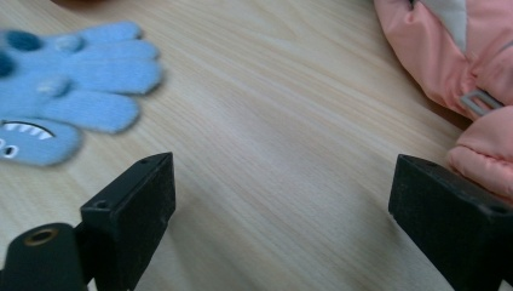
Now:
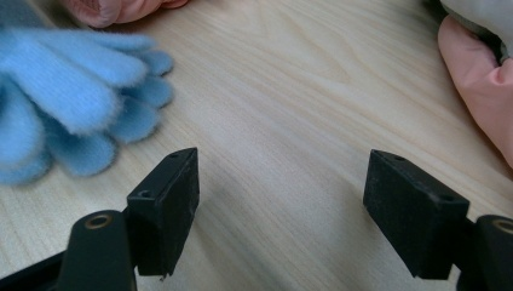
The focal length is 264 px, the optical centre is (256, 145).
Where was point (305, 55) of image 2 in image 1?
[256, 19]
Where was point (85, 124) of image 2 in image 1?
moved
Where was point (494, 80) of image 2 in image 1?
[407, 21]
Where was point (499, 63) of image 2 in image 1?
[412, 7]
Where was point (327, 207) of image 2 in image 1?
[271, 139]
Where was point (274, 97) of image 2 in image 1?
[226, 54]
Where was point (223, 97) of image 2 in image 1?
[179, 56]
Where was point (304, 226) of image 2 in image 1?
[250, 154]
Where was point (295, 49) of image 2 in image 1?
[247, 14]
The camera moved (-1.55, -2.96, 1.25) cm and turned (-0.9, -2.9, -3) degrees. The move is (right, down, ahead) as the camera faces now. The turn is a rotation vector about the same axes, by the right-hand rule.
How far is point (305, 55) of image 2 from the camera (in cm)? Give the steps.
Same point in image 1: (256, 19)
Lens distortion: small
Without the rotation = (256, 19) rotated by (0.9, 2.9, 3) degrees = (276, 14)
Parallax in y = 14 - 55 = -41 px
Pixels from centre = 14 - 145 = -131 px
Depth = (focal length · move down - pixels from centre · move ahead) / parallax = (264 · (-2.96) - (-131) · 1.25) / (-41) = (-781.44 - (-163.75)) / (-41) = -617.69 / (-41) = 15.1 cm
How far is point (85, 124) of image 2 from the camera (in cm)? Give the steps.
Same point in image 1: it moved, so can't triangulate
Depth by eye ≈ 9.5 cm
